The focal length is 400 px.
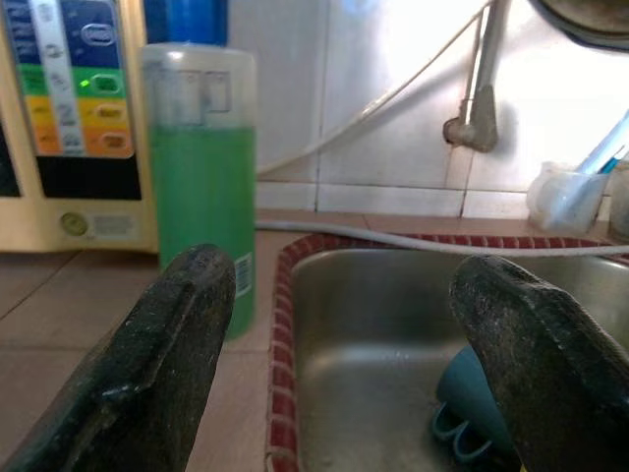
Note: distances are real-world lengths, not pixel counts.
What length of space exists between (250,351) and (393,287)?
0.231 m

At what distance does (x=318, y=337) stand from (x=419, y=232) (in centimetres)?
16.4

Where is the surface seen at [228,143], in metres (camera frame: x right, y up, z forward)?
(-0.045, 0.047, 0.205)

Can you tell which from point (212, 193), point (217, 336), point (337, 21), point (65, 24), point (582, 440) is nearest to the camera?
point (582, 440)

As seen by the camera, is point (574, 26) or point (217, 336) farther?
point (574, 26)

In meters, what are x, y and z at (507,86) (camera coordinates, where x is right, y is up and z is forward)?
(0.219, 0.170, 0.453)

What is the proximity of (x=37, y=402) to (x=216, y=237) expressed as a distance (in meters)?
0.120

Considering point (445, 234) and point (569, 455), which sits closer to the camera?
point (569, 455)

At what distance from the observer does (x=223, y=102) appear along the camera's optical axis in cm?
19.6

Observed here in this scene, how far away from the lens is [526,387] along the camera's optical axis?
0.242 feet

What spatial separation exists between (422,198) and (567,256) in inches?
6.78

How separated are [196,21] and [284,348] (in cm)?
19.1

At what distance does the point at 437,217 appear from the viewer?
502 mm

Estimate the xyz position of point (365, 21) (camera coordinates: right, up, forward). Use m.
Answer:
(0.051, 0.223, 0.415)

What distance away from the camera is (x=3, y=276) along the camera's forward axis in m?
0.301

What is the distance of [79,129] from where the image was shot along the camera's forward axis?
0.266m

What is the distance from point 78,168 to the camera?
0.906 feet

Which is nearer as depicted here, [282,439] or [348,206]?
[282,439]

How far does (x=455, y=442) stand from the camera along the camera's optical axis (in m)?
0.354

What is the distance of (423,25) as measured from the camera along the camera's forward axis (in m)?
0.420

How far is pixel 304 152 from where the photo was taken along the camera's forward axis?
453 millimetres

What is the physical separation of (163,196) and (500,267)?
179mm

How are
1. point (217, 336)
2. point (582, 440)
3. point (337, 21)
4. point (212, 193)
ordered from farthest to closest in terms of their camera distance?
point (337, 21) → point (212, 193) → point (217, 336) → point (582, 440)
